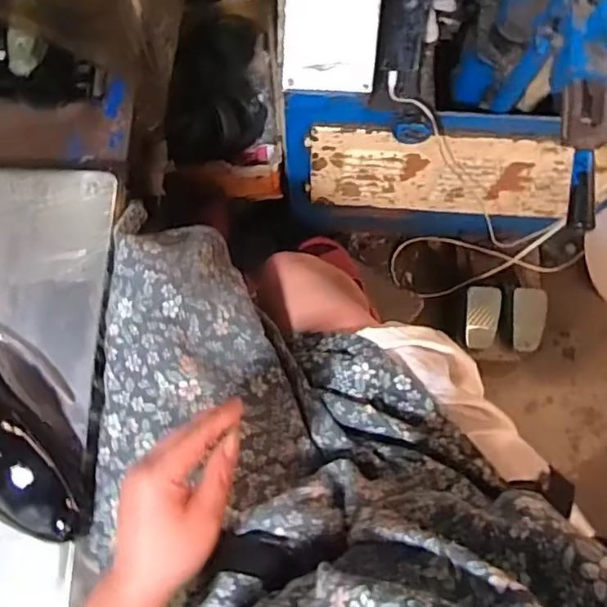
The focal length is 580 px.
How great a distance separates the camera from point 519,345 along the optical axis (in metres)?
1.33

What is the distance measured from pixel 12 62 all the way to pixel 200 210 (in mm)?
505

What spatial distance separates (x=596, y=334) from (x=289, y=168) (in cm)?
87.4

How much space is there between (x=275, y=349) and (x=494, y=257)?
36.21 inches

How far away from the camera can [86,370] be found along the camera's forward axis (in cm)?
61.6

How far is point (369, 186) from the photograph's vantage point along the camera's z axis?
1100 mm

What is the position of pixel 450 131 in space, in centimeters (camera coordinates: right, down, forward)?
(23.2, -27.2, 91.1)

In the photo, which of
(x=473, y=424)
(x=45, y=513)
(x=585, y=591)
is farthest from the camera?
(x=473, y=424)

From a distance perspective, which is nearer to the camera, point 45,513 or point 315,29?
point 45,513

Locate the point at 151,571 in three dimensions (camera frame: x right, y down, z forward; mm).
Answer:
(-99, 175, 376)

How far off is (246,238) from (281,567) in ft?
3.17

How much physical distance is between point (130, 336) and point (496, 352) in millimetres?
976

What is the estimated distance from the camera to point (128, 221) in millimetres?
653

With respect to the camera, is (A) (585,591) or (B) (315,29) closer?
(A) (585,591)

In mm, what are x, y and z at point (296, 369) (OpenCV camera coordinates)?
(-8, 72, 632)

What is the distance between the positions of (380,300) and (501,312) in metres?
0.33

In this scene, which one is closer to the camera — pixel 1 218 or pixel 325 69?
pixel 1 218

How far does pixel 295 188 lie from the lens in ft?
3.75

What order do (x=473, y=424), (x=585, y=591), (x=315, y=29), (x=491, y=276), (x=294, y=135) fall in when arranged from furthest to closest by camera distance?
(x=491, y=276) > (x=294, y=135) > (x=315, y=29) > (x=473, y=424) > (x=585, y=591)

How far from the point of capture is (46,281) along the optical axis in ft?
2.10

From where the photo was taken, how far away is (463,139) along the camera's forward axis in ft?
3.05

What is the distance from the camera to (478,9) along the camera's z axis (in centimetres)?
92.7

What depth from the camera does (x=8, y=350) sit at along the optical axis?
62.4 cm
